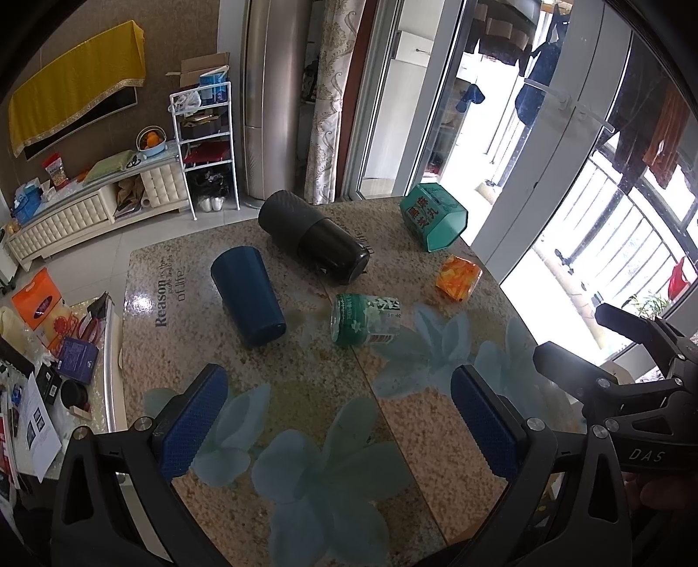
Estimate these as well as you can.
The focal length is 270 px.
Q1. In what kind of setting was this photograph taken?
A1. A cluttered room in a home.

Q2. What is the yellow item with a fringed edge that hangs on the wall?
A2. It is a yellow cloth draped over a dark, flat panel.

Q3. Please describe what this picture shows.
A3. A black two-jawed gripper is held over a speckled table bearing several containers and a small orange packet, in a cluttered home with glass doors opening onto a bright balcony.

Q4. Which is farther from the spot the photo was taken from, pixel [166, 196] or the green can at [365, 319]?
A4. pixel [166, 196]

